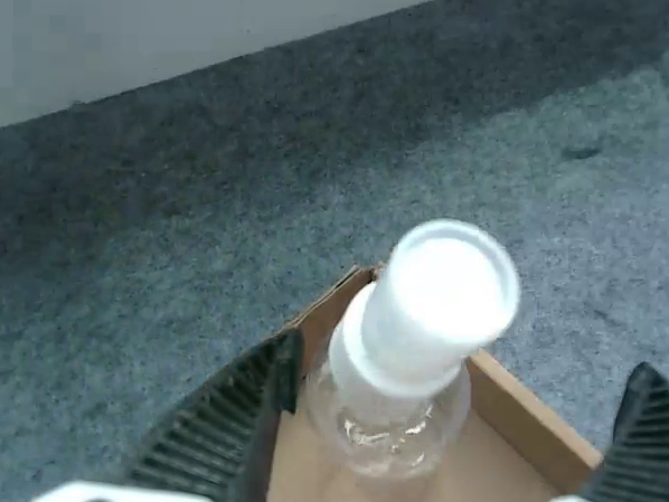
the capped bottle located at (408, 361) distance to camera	2.8 inches.
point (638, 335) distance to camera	8.0 inches.
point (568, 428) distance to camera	6.0 inches.
